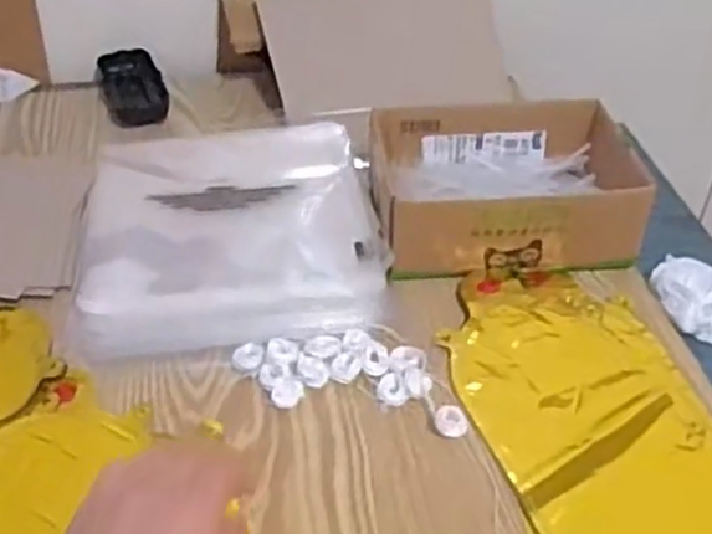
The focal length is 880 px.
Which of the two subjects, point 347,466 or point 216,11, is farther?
point 216,11

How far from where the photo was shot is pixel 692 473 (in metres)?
0.525

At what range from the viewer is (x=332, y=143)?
730 millimetres

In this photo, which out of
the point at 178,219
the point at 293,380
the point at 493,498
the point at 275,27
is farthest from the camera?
the point at 275,27

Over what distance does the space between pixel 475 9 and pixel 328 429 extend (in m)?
0.456

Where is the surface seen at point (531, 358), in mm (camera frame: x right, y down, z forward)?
(113, 59, 579)

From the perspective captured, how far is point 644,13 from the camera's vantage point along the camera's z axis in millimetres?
923

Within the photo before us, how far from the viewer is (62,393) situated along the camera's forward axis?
545mm

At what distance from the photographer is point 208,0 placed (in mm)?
838

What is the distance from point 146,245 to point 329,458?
0.741 ft

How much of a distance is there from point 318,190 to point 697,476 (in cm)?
33.7

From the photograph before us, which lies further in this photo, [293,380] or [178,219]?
[178,219]

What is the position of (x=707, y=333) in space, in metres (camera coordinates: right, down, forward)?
(0.241, 0.045, 0.621)

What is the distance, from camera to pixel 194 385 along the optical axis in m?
0.560

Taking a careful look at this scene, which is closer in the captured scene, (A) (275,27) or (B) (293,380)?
(B) (293,380)

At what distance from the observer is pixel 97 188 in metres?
0.696

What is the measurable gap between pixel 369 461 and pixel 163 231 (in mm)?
247

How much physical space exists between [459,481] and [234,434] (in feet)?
0.446

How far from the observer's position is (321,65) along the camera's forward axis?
785 mm

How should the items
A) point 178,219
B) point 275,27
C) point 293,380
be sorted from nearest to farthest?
point 293,380 < point 178,219 < point 275,27

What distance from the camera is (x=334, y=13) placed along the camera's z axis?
80.1 centimetres

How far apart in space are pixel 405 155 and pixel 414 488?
0.288 meters

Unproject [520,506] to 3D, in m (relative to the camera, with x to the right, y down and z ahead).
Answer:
(0.091, 0.133, 0.499)
